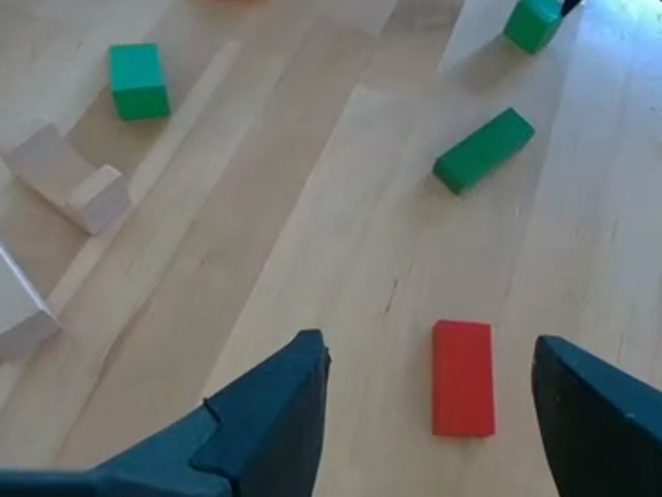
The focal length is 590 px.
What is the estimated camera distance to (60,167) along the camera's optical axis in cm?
34.1

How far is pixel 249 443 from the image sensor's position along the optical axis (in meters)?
0.066

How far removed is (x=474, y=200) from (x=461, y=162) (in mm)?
26

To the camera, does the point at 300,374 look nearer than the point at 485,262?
Yes

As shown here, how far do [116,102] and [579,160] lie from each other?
0.310 meters

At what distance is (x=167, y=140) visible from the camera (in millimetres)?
375

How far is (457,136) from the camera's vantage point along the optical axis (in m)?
0.404

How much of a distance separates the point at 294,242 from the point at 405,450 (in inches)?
5.27

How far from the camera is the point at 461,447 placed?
30.6 centimetres

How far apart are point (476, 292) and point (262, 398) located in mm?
289

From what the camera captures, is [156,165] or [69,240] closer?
[69,240]

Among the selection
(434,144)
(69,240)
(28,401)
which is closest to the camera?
(28,401)

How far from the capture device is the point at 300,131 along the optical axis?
0.390 meters

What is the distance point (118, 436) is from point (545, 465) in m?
0.220

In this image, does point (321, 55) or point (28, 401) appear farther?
point (321, 55)

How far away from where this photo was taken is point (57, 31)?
405 mm

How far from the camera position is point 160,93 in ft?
1.210

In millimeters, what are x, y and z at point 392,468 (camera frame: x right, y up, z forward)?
(32, -113, 298)

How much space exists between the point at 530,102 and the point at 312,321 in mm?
239

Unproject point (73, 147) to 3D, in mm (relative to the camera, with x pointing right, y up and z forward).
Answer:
(-146, 57, 348)

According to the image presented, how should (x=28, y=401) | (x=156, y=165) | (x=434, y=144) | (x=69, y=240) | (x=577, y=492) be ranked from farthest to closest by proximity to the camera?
1. (x=434, y=144)
2. (x=156, y=165)
3. (x=69, y=240)
4. (x=28, y=401)
5. (x=577, y=492)

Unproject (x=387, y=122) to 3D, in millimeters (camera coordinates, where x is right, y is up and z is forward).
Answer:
(39, 86, 402)

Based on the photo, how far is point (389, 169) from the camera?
1.261 feet
